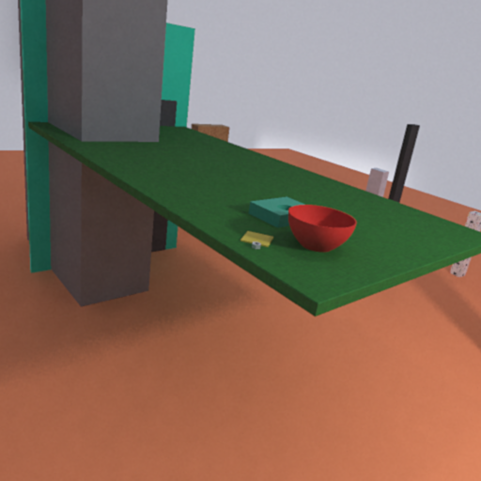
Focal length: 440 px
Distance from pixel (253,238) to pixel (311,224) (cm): 16 cm
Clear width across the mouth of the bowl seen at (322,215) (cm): 16 cm
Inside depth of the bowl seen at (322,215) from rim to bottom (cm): 7 cm
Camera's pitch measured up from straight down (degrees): 68 deg
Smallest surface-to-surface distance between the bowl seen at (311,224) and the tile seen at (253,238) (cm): 5 cm
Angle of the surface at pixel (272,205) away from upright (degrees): 89 deg
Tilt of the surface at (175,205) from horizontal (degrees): 0 deg
